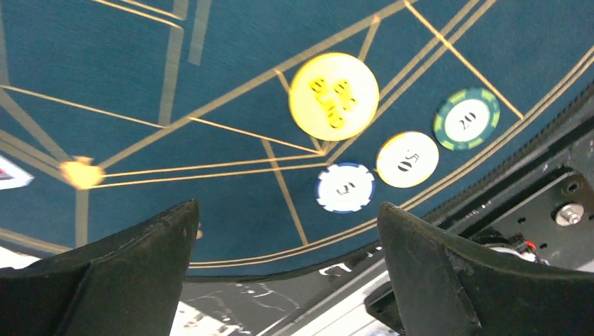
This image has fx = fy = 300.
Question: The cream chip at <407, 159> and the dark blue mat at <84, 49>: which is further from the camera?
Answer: cream chip

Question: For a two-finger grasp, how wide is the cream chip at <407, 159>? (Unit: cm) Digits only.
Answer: 4.0

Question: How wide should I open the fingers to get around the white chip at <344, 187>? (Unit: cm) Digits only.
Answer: 4.0

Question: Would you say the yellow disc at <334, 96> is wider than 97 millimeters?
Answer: No.

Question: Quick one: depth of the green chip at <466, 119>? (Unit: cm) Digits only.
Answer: 18.7

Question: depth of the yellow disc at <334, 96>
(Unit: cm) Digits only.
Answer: 17.4

